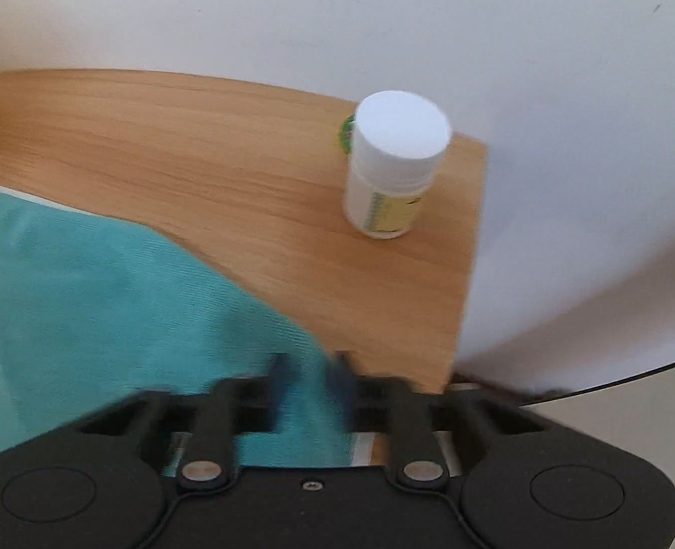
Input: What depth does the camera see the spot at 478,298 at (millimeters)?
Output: 413 mm.
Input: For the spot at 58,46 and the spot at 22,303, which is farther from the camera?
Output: The spot at 58,46.
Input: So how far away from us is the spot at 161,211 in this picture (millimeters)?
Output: 195 mm.
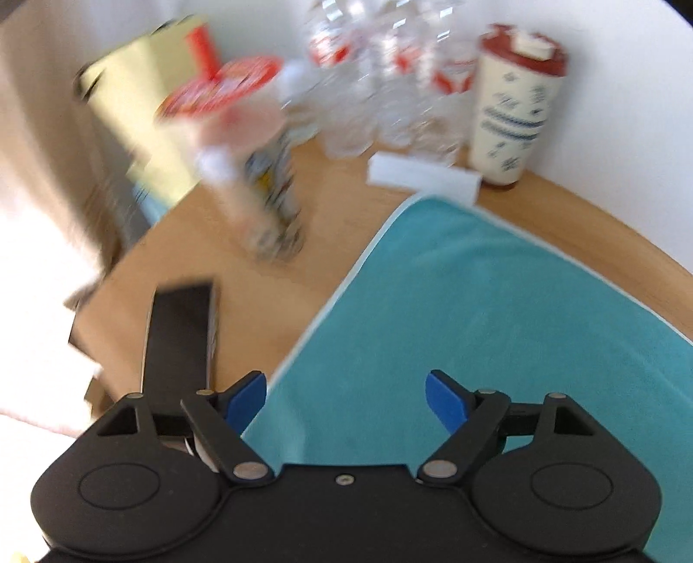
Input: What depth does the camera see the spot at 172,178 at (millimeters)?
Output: 443 mm.
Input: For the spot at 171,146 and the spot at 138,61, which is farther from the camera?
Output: The spot at 171,146.
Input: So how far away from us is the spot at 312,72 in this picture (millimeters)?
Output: 327 mm.
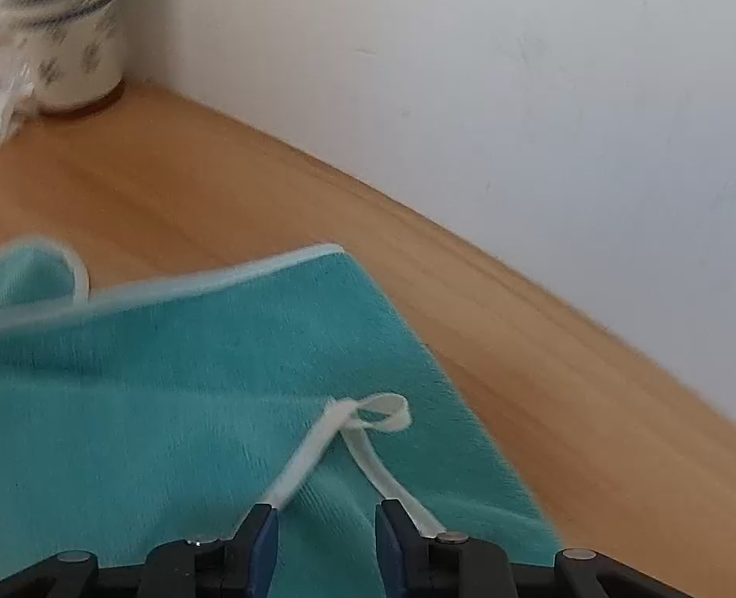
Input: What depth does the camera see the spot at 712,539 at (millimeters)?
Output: 221 mm.
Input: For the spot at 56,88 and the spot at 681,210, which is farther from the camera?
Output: The spot at 56,88.
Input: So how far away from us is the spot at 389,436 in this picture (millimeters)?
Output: 213 mm.
